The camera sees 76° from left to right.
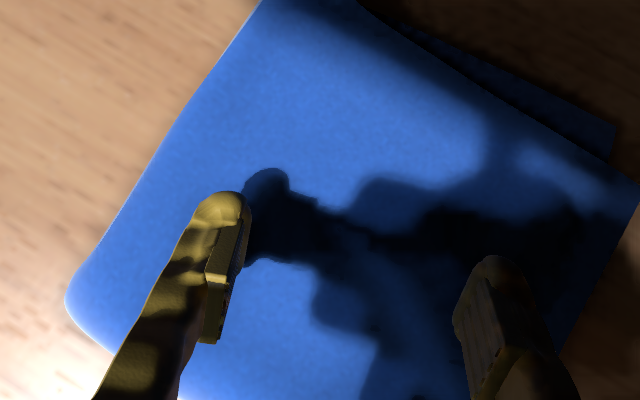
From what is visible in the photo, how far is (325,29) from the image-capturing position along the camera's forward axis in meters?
0.158

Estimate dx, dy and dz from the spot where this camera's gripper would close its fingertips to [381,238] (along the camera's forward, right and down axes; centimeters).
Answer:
(1.6, 1.1, -0.7)

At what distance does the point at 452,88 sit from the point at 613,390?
136 mm

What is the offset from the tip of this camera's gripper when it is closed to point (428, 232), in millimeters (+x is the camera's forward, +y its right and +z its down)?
(17, 28, -9)

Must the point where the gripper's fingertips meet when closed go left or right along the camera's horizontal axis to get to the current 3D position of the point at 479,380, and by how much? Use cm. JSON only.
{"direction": "right", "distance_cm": 2.9}

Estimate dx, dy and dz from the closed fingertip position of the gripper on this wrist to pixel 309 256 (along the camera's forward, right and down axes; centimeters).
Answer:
(1.4, -1.5, -0.1)

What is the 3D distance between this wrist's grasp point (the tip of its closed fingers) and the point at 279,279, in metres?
0.029

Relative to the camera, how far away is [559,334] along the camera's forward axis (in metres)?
0.144

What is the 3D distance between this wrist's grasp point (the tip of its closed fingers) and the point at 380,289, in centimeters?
2.0

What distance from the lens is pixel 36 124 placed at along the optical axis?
0.170m

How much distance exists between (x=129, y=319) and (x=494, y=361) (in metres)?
0.114

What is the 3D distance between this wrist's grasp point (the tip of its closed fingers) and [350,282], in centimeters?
1.5

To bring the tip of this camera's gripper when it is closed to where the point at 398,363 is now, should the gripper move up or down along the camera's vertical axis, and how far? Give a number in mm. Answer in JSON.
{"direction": "down", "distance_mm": 36}

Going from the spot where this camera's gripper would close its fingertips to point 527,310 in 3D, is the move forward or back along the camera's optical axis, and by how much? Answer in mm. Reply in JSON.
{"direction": "back", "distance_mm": 20}

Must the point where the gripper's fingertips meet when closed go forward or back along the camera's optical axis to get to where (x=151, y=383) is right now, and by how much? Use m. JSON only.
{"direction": "back", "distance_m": 0.066}

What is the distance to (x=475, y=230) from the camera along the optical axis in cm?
15.2

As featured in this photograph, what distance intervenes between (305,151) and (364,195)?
0.027 meters

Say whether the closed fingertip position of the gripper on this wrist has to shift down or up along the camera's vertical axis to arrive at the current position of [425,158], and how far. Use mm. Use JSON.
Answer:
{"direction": "up", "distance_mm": 37}

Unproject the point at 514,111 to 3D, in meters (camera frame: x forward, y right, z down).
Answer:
(0.158, 0.075, -0.034)

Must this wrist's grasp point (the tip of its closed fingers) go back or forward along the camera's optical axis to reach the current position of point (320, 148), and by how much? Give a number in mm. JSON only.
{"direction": "forward", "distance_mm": 21}
